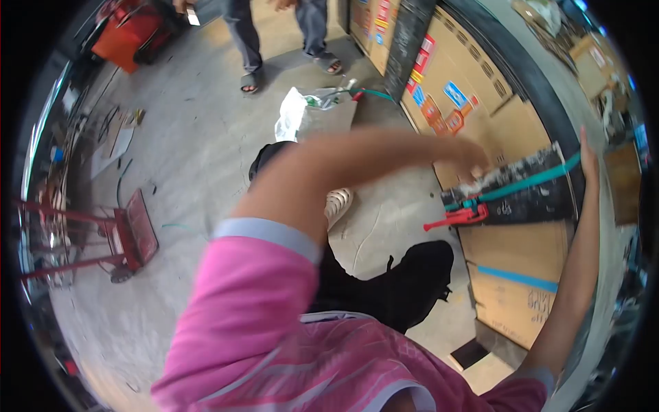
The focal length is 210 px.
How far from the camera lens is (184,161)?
0.878 meters

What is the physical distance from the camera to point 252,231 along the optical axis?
0.539ft

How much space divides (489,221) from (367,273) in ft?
1.633

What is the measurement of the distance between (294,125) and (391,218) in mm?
547

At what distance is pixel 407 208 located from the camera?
80.1 centimetres

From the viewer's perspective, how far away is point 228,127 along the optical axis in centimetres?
87.7

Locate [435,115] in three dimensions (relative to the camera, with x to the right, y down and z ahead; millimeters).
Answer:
(343, -320, 598)

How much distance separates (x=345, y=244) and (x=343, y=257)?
51mm

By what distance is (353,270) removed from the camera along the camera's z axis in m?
0.796

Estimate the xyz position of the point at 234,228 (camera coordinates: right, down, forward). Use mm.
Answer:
(-86, 16, 169)

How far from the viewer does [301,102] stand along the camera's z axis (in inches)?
30.83

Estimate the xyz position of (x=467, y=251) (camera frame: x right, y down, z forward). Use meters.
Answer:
(0.512, 0.157, 0.680)

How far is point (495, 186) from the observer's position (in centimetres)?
43.1

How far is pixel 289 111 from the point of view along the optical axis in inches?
32.21

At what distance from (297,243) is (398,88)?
816 mm

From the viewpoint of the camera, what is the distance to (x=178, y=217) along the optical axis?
826mm
